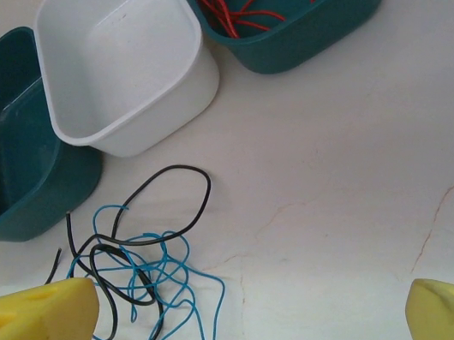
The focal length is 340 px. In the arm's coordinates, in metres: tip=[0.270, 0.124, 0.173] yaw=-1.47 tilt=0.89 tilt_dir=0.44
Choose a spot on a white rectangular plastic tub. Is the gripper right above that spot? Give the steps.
White rectangular plastic tub: pixel (130, 73)
Where the gripper would land: (338, 299)
Offset right in the image ≈ -0.213 m
Offset up in the image ≈ 0.243 m
Image right, in the arm's axes = (cos(yaw), sin(yaw)) = (cos(-1.47), sin(-1.47)) = (0.101, -0.995)
Image up, in the arm's axes = (-sin(yaw), cos(yaw)) = (0.995, 0.101)
Move = offset right × image right + offset up × image up = -0.213 × (0.101, -0.995) + 0.243 × (0.995, 0.101) = (0.220, 0.236) m
Target = tip + move = (0.270, 0.124) + (0.220, 0.236) = (0.490, 0.360) m
Distance to move = √(0.220² + 0.236²) = 0.323 m
Lined up (within 0.02 m)? 0.323 ≥ 0.02, so no
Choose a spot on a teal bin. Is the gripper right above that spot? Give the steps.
Teal bin: pixel (23, 176)
Where the gripper would land: (338, 299)
Offset right in the image ≈ -0.362 m
Offset up in the image ≈ 0.136 m
Image right, in the arm's axes = (cos(yaw), sin(yaw)) = (cos(-1.47), sin(-1.47)) = (0.101, -0.995)
Image up, in the arm's axes = (-sin(yaw), cos(yaw)) = (0.995, 0.101)
Move = offset right × image right + offset up × image up = -0.362 × (0.101, -0.995) + 0.136 × (0.995, 0.101) = (0.099, 0.374) m
Target = tip + move = (0.270, 0.124) + (0.099, 0.374) = (0.369, 0.498) m
Distance to move = √(0.099² + 0.374²) = 0.387 m
Lined up (within 0.02 m)? 0.387 ≥ 0.02, so no
